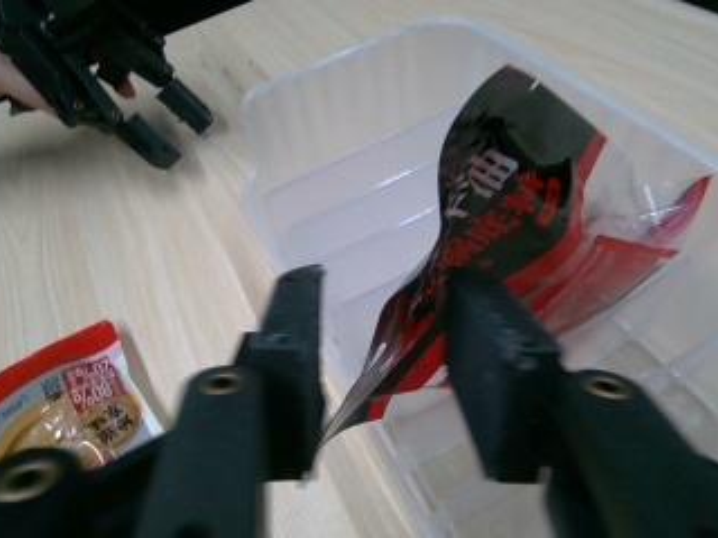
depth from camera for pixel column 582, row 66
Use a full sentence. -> The distance between the lens and pixel column 582, row 66 is 0.366m.
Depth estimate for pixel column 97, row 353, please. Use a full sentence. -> Looking through the camera, pixel column 97, row 353 is about 0.248m away.
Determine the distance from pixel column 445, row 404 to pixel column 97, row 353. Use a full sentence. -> The estimated distance from pixel column 97, row 353 to pixel column 445, row 404 is 0.179m.
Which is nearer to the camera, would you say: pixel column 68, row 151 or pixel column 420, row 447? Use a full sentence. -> In the depth comparison of pixel column 68, row 151 and pixel column 420, row 447, the closer one is pixel column 420, row 447.
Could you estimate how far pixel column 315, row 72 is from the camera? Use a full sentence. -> The camera sees pixel column 315, row 72 at a depth of 0.244m.
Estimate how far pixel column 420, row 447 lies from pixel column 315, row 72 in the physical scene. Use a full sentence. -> Going straight from pixel column 315, row 72 to pixel column 420, row 447 covers 0.185m.
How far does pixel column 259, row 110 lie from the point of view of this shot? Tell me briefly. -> The camera is separated from pixel column 259, row 110 by 0.241m.
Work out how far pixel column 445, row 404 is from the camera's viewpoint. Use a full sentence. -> As far as I can tell, pixel column 445, row 404 is 0.222m from the camera.
